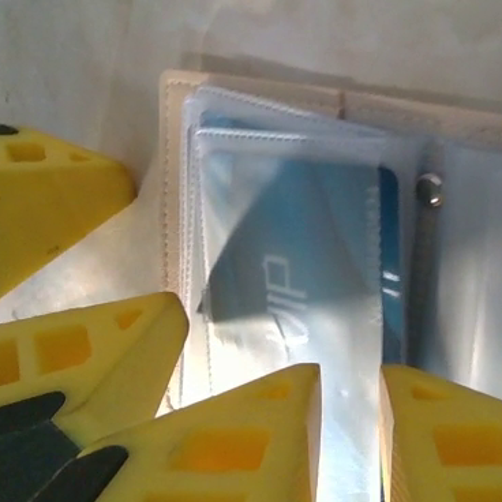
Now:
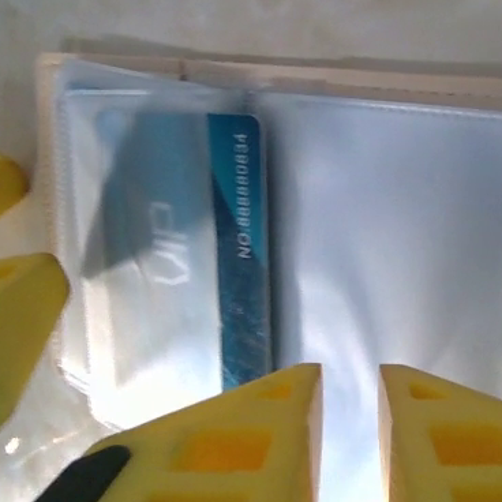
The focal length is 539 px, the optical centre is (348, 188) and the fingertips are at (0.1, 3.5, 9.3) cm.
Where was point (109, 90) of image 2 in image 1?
[253, 131]
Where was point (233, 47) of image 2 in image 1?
[412, 80]
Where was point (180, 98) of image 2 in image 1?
[338, 147]
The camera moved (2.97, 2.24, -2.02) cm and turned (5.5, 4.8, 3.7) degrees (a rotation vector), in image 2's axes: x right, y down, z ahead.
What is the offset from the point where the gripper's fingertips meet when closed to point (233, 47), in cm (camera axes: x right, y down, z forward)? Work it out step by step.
In image 1: (412, 80)
Lens distortion: small
With the camera's turn undone = (412, 80) rotated by (-5.5, -4.8, -3.7) degrees = (361, 131)
Disparity in x = 361 - 233 = 128 px
Pixels from centre = 361 - 348 = 13 px
Depth = (focal length · move right - pixels from centre · move ahead) / disparity = (539 · 2.97 - 13 · (-2.02)) / 128 = (1600.83 - (-26.26)) / 128 = 1627.09 / 128 = 12.7 cm
Right of the camera = (x - centre x) · depth / focal length = (233 - 348) · 12.7 / 539 = -2.7 cm
Down from the camera = (y - centre y) · depth / focal length = (47 - 188) · 12.7 / 539 = -3.3 cm
From the fingertips = (right, down, depth) - fingertips = (-2.7, -3.3, 12.7) - (0.1, 3.5, 9.3) = (-2.8, -6.8, 3.4) cm
Would the fingertips close on that exact spot? no
